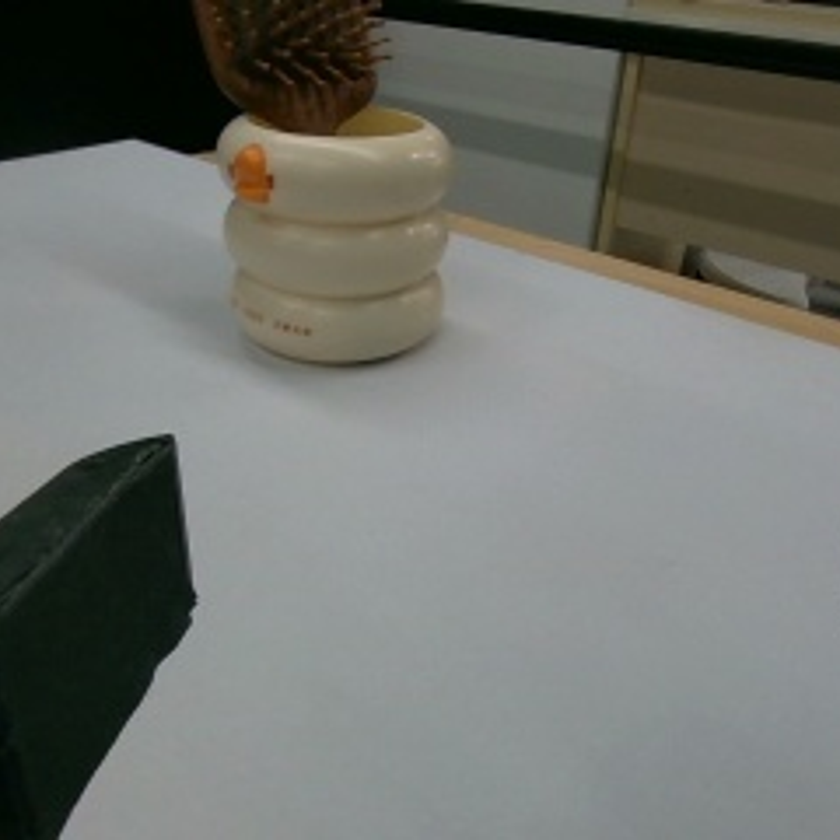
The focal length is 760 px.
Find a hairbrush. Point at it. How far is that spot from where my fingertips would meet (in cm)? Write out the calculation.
Where the fingertips would meet: at (513, 463), depth ≈ 11.2 cm
Hairbrush: at (292, 47), depth ≈ 32.1 cm
Ahead = object depth - fingertip depth = 32.1 - 11.2 = 20.9 cm
Right of the fingertips ≈ -7.7 cm
Down from the fingertips ≈ -16.4 cm
Total distance = sqrt(ahead^2 + right^2 + down^2) = sqrt(20.9^2 + (-7.7)^2 + (-16.4)^2) = 27.7 cm
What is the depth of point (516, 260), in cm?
48.4
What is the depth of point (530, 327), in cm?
40.0
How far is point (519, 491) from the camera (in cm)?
27.7
